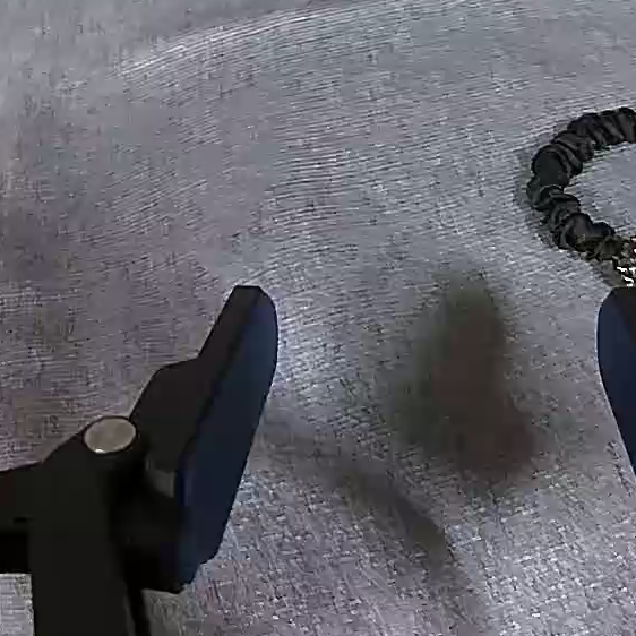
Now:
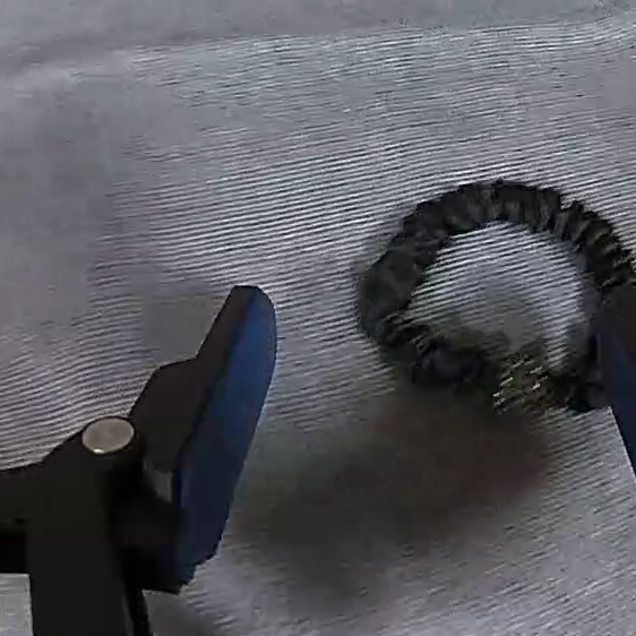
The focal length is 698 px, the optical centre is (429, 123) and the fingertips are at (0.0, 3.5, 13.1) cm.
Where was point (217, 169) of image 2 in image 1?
[369, 105]
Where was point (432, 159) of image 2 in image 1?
[549, 91]
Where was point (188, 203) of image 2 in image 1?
[348, 133]
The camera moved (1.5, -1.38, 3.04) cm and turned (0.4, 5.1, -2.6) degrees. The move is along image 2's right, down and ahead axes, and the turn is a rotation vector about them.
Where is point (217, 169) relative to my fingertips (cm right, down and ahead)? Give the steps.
Same point in image 1: (369, 105)
Lens distortion: too large to triangulate
Estimated depth: about 14.9 cm
Right of the camera: about -4.7 cm
Down from the camera: about 1.0 cm
Offset = (right, down, depth) - fingertips = (-4.7, 1.0, 14.9) - (0.0, 3.5, 13.1) = (-4.7, -2.5, 1.8) cm
Between the fingers? no
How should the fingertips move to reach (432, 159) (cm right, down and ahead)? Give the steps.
Same point in image 1: (549, 91)
Lens distortion: small
Corrected for the turn = (549, 91) rotated by (-0.4, -5.1, 2.6) degrees = (487, 100)
Parallax in y = 100 - 159 = -59 px
Pixels from centre = 100 - 123 = -23 px
Depth = (focal length * move down - pixels from centre * move ahead) / parallax = (698 * (-1.38) - (-23) * 3.04) / (-59) = (-963.24 - (-69.92)) / (-59) = -893.32 / (-59) = 15.1 cm
Right of the camera = (x - centre x) * depth / focal length = (432 - 429) * 15.1 / 698 = 0.1 cm
Down from the camera = (y - centre y) * depth / focal length = (159 - 123) * 15.1 / 698 = 0.8 cm
Offset = (right, down, depth) - fingertips = (0.1, 0.8, 15.1) - (0.0, 3.5, 13.1) = (0.1, -2.7, 2.0) cm
Between the fingers? no
